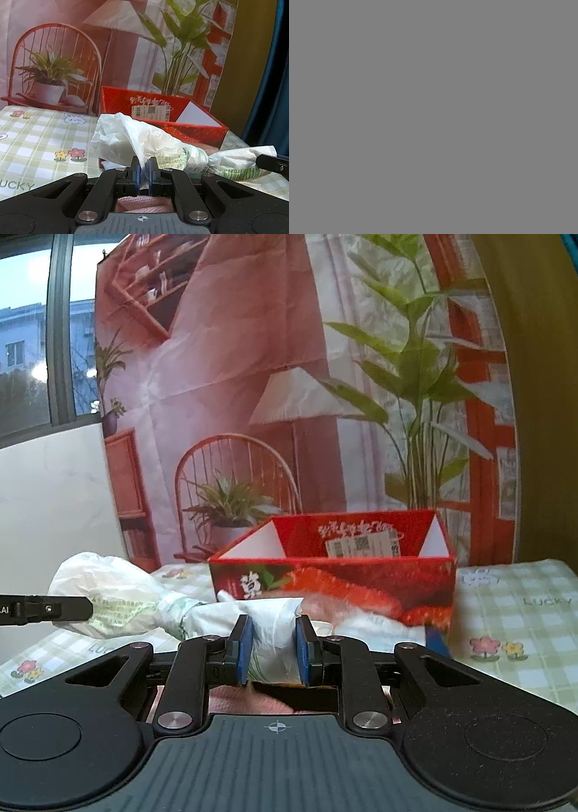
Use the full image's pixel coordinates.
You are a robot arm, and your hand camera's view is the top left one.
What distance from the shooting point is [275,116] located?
62.3 cm

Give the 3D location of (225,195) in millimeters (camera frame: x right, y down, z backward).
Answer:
(34, 34, -69)

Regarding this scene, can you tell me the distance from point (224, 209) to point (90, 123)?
0.57 metres

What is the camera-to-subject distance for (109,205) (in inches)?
2.68

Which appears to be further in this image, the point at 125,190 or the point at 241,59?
the point at 241,59

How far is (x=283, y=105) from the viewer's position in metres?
0.57

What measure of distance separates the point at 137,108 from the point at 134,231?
0.55 metres

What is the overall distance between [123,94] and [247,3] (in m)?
0.71

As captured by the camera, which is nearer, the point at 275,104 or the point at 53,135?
the point at 53,135

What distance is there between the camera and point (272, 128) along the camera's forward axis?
637 mm

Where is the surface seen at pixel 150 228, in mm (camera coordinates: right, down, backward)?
(2, 37, -53)

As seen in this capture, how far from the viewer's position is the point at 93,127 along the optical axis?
56.5 cm

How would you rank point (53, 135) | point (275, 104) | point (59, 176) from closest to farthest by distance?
1. point (59, 176)
2. point (53, 135)
3. point (275, 104)

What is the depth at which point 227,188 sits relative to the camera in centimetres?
8.0

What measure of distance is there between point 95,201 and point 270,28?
1.03 m

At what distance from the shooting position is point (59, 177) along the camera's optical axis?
339mm

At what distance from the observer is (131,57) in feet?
2.26
